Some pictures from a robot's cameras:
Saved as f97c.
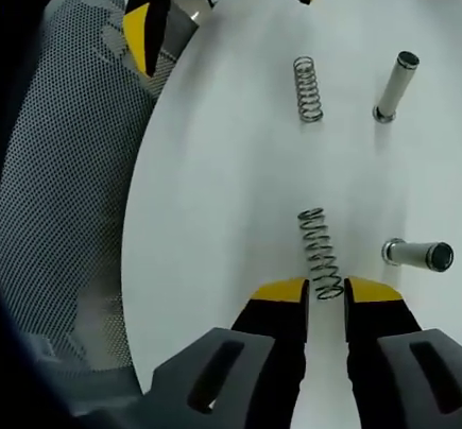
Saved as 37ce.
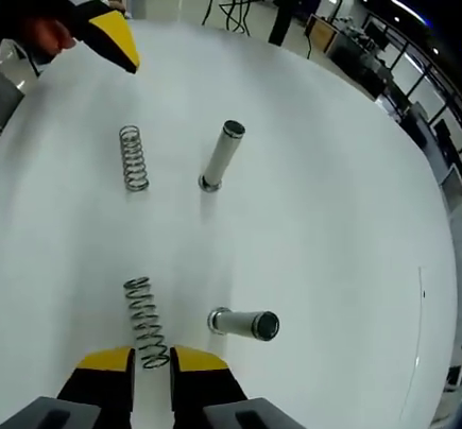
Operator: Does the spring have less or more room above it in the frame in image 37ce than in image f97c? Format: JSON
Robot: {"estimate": "more"}
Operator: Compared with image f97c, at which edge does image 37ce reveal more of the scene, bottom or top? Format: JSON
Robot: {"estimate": "top"}
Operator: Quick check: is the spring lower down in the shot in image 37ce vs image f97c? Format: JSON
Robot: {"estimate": "yes"}
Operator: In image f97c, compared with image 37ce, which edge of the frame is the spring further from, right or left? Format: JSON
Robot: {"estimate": "left"}
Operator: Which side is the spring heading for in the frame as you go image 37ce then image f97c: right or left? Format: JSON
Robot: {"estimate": "right"}
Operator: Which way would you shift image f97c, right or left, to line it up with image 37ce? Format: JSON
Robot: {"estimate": "left"}
